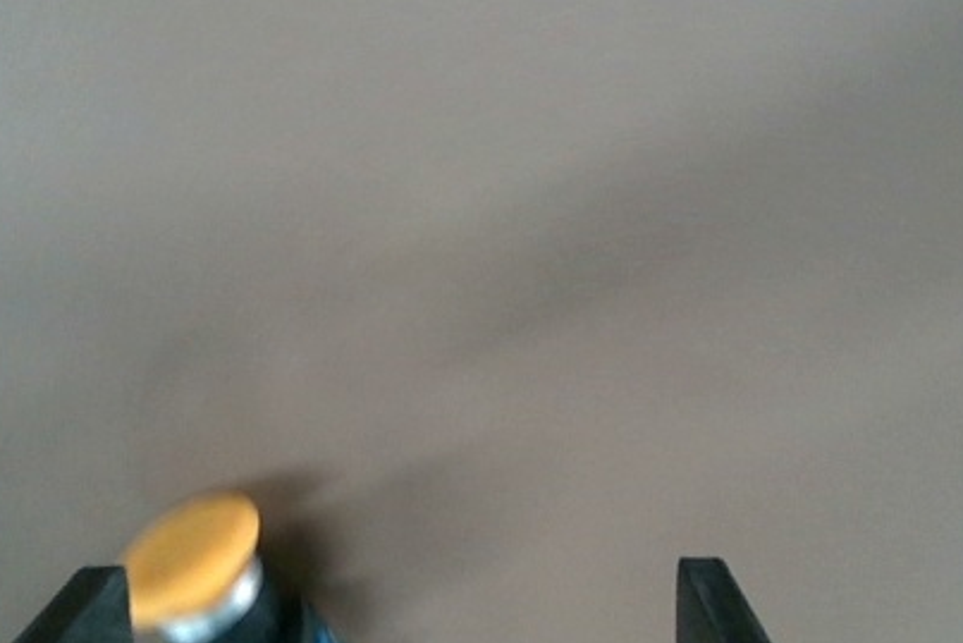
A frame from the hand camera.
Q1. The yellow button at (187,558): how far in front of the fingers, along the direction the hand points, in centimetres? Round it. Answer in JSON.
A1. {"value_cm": 6}

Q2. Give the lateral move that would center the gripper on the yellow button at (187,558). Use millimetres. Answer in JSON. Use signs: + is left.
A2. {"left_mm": 58}

